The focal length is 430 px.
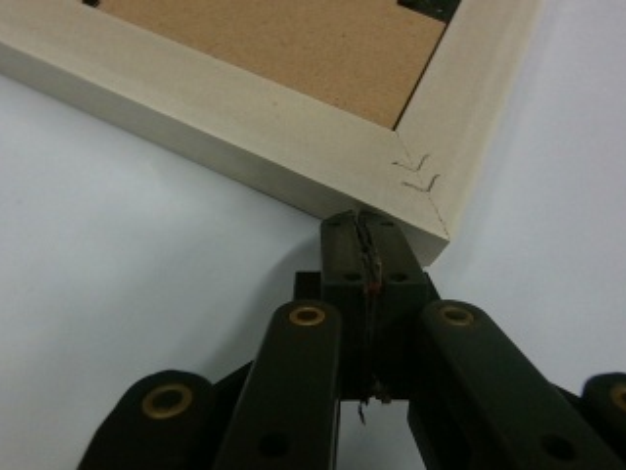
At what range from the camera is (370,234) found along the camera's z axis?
9.9 centimetres

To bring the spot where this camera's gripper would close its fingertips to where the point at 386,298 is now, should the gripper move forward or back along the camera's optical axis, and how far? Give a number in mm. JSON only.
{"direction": "back", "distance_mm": 34}

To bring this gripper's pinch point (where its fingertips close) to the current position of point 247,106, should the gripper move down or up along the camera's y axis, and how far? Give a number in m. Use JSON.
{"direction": "up", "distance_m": 0.049}

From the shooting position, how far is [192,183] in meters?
0.160

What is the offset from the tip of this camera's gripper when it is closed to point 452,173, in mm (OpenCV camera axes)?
(31, -26, 14)

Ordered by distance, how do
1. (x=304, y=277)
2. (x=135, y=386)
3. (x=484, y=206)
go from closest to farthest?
(x=135, y=386), (x=304, y=277), (x=484, y=206)

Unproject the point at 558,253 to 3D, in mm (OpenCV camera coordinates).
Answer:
(91, 7, 155)

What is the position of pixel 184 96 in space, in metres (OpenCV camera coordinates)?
(-0.041, -0.044, 0.135)

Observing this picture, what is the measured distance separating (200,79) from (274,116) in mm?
30

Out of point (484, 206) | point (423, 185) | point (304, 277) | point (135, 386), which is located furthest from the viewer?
point (484, 206)

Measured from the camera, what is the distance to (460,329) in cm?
7.0

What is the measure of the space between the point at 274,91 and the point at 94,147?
0.251 ft

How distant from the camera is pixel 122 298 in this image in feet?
0.468

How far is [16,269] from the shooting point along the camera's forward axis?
146 mm

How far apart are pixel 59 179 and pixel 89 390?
7.9 centimetres

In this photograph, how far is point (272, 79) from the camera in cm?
17.1

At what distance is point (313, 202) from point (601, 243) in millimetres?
110

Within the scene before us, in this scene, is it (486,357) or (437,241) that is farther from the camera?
(437,241)

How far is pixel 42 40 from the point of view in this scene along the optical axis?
151 millimetres

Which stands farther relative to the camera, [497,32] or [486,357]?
[497,32]

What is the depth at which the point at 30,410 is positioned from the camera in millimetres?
128

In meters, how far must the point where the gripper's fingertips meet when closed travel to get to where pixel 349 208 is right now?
0.022

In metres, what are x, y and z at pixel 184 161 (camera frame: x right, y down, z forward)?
(-0.049, -0.028, 0.163)

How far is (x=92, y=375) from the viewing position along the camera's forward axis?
0.435 feet

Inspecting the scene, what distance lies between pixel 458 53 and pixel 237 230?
107 millimetres

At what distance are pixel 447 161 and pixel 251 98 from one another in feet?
0.215
